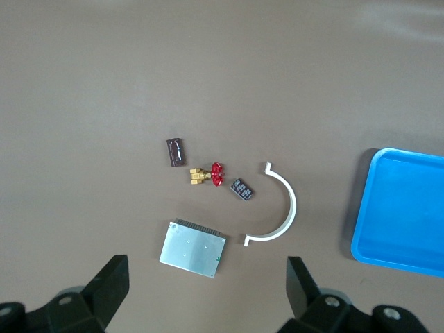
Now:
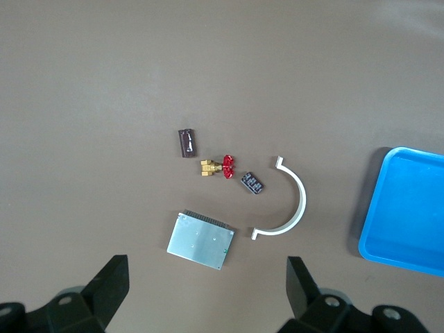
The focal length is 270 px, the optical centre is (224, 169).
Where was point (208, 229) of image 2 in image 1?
[199, 238]
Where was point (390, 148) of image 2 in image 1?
[377, 150]
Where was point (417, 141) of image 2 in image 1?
[404, 141]
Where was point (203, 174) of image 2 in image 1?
[193, 182]
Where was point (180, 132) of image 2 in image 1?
[168, 141]
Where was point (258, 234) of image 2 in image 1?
[250, 241]
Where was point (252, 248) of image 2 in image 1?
[245, 254]
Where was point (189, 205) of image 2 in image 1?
[180, 214]
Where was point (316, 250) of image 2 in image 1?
[309, 254]
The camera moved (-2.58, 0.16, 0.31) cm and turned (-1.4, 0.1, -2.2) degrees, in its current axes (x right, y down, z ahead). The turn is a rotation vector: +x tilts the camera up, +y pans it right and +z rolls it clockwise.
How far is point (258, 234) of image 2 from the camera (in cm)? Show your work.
In image 1: (250, 241)
Lens distortion: small
With the camera's turn undone = (250, 241) rotated by (1.4, -0.1, 2.2) degrees = (247, 235)
Shift in x = 247 - 258 = -11 px
Pixels from centre = 247 - 224 = 23 px
Depth = (focal length * move right - pixels from centre * move ahead) / shift = (270 * (-2.58) - 23 * 0.31) / (-11) = (-696.6 - 7.13) / (-11) = -703.73 / (-11) = 64.0 cm
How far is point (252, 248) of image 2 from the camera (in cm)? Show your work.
In image 1: (245, 254)
Lens distortion: small
With the camera's turn undone = (245, 254) rotated by (1.4, -0.1, 2.2) degrees = (241, 248)
Shift in x = 241 - 252 = -11 px
Pixels from centre = 241 - 224 = 17 px
Depth = (focal length * move right - pixels from centre * move ahead) / shift = (270 * (-2.58) - 17 * 0.31) / (-11) = (-696.6 - 5.27) / (-11) = -701.87 / (-11) = 63.8 cm
